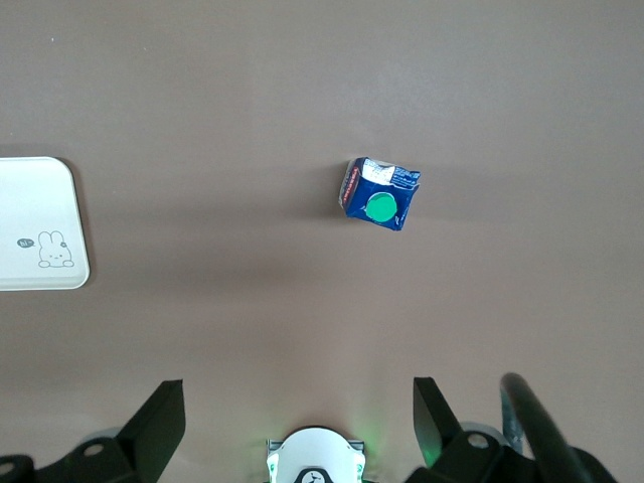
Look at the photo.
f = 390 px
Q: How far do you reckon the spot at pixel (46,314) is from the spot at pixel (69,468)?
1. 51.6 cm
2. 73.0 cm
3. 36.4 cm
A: 2. 73.0 cm
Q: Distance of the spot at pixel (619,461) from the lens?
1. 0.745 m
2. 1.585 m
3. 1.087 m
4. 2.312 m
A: 1. 0.745 m
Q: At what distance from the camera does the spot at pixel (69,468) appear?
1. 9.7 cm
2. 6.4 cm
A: 1. 9.7 cm
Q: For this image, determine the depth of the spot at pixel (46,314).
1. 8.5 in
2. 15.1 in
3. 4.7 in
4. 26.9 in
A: 4. 26.9 in
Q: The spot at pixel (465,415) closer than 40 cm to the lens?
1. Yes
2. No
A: 2. No
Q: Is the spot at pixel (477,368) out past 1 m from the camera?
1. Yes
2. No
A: 2. No
